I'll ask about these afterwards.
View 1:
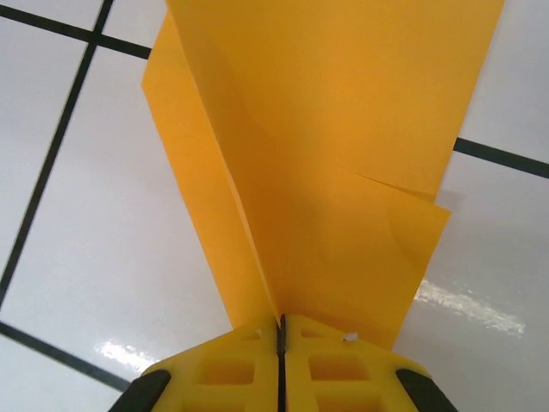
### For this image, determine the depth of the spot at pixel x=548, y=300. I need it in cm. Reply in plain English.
From where the picture was taken, the spot at pixel x=548, y=300 is about 8.8 cm away.

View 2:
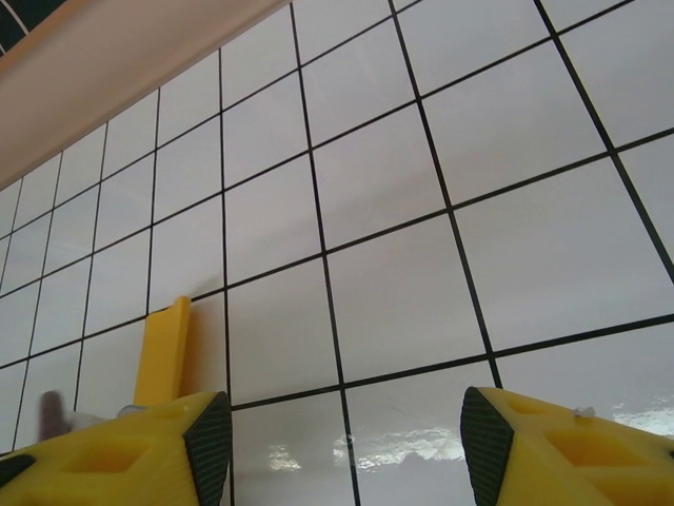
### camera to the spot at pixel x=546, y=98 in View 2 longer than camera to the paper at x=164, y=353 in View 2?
no

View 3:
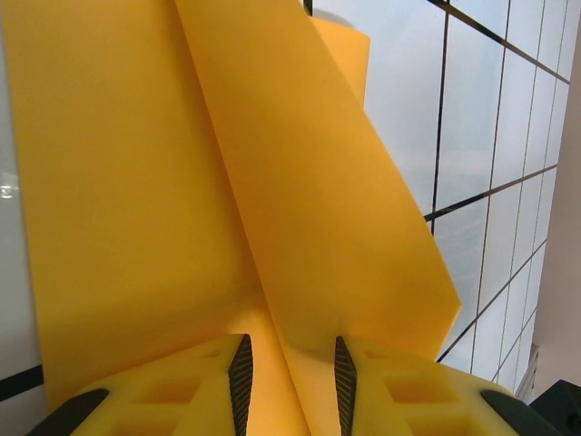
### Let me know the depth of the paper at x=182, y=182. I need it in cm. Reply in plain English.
The scene depth at the paper at x=182, y=182 is 8.2 cm.

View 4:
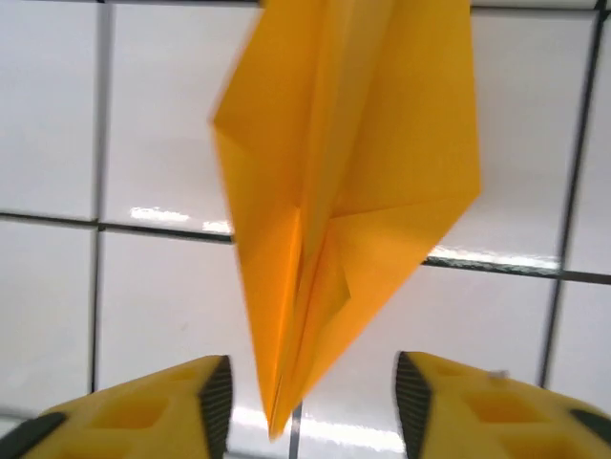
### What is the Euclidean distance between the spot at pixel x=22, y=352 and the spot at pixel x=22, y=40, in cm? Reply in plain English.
The segment joining the spot at pixel x=22, y=352 and the spot at pixel x=22, y=40 has a length of 14.7 cm.

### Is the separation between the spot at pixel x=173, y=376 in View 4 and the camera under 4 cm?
no

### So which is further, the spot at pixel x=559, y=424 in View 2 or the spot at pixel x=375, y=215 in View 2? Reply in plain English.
Comparing the spot at pixel x=559, y=424 in View 2 with the spot at pixel x=375, y=215 in View 2, the object at greater depth is the spot at pixel x=375, y=215 in View 2.

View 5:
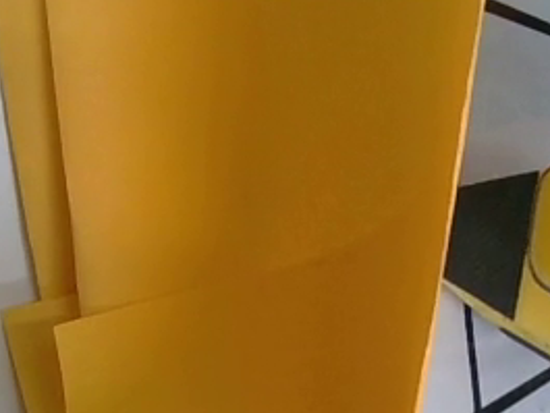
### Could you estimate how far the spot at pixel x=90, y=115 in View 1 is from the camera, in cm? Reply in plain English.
The distance between the lens and the spot at pixel x=90, y=115 in View 1 is 11.2 cm.

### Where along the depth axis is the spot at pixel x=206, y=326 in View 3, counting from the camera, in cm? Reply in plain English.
The distance between the lens and the spot at pixel x=206, y=326 in View 3 is 9.2 cm.

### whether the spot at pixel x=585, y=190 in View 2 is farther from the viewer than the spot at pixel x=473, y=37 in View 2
no

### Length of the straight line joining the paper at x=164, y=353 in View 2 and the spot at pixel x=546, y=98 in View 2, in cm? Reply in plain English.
Straight-line distance, the paper at x=164, y=353 in View 2 to the spot at pixel x=546, y=98 in View 2: 35.3 cm.

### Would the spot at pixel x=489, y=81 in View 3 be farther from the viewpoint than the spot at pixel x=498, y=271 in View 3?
no

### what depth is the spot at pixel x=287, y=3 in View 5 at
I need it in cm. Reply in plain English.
Judging by eye, the spot at pixel x=287, y=3 in View 5 is 10.1 cm from the camera.

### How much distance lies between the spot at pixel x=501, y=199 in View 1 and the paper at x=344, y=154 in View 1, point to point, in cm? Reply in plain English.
From the spot at pixel x=501, y=199 in View 1 to the paper at x=344, y=154 in View 1 it is 4.4 cm.

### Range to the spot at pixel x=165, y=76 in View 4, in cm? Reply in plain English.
The distance between the lens and the spot at pixel x=165, y=76 in View 4 is 16.2 cm.

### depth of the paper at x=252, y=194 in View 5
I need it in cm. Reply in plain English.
The camera is separated from the paper at x=252, y=194 in View 5 by 10.3 cm.

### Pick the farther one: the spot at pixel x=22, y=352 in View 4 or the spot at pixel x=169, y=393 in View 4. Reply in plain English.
Comparing how far the spot at pixel x=22, y=352 in View 4 and the spot at pixel x=169, y=393 in View 4 are from the camera, the farther is the spot at pixel x=22, y=352 in View 4.

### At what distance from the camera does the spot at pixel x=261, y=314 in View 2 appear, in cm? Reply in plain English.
The spot at pixel x=261, y=314 in View 2 is at a depth of 33.5 cm.

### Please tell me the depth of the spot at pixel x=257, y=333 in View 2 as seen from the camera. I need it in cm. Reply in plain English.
Measured from the camera, the spot at pixel x=257, y=333 in View 2 is 33.1 cm away.

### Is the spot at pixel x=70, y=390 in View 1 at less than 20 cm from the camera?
yes

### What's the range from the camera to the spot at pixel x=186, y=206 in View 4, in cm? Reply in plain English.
The z-distance from the camera to the spot at pixel x=186, y=206 in View 4 is 16.6 cm.

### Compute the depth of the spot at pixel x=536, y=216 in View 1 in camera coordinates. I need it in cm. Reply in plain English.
The picture puts the spot at pixel x=536, y=216 in View 1 at a depth of 9.0 cm.

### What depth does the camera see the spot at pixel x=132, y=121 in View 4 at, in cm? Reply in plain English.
The distance between the lens and the spot at pixel x=132, y=121 in View 4 is 16.6 cm.

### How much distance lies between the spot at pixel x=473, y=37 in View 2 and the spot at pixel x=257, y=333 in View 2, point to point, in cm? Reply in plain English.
The distance from the spot at pixel x=473, y=37 in View 2 to the spot at pixel x=257, y=333 in View 2 is 28.5 cm.

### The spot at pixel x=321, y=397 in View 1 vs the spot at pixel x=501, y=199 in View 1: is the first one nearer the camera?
yes

